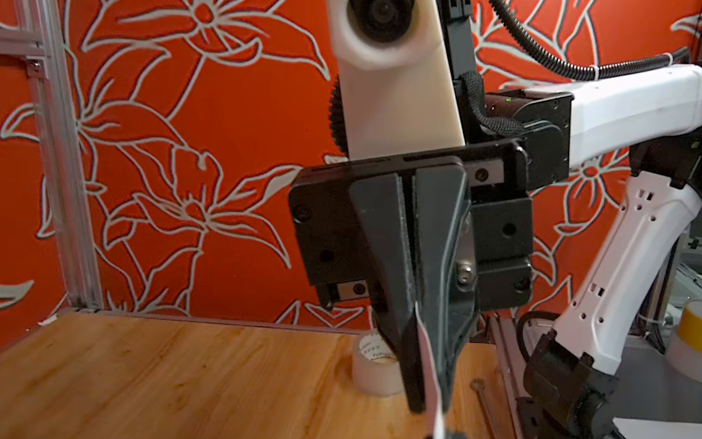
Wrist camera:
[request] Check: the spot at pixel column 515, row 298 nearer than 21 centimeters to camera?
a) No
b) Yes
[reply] b
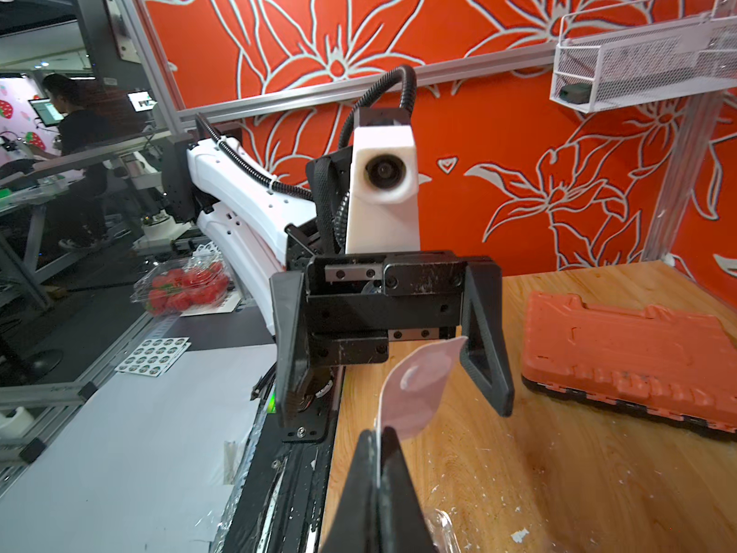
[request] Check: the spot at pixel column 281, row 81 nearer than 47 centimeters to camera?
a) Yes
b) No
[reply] b
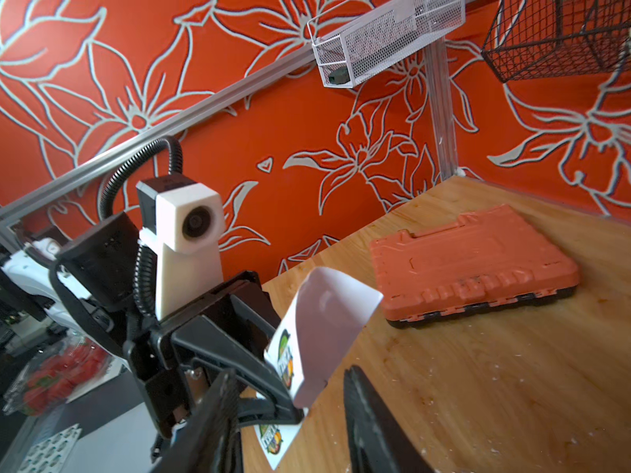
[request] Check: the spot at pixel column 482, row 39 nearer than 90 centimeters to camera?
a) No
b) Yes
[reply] b
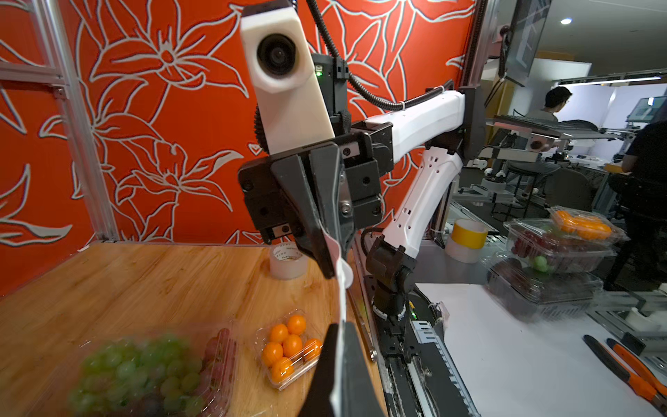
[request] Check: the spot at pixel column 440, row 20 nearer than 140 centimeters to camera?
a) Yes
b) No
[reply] a
